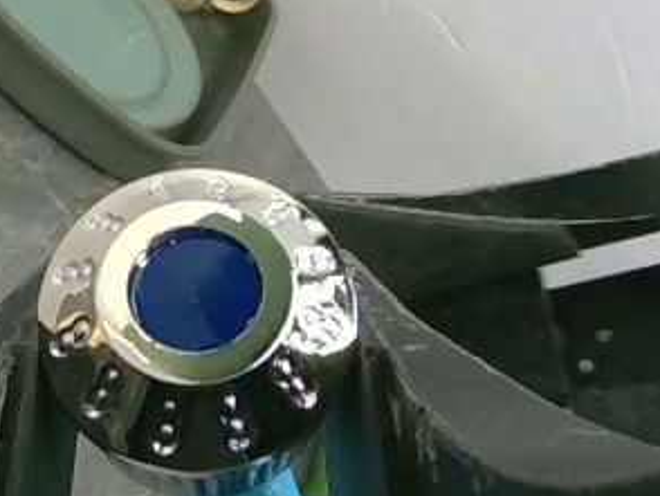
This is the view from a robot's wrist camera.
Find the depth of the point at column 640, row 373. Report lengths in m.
Maybe 0.262 m.
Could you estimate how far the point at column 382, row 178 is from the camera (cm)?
That's 86.6 cm.
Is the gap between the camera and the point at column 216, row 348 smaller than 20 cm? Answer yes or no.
yes
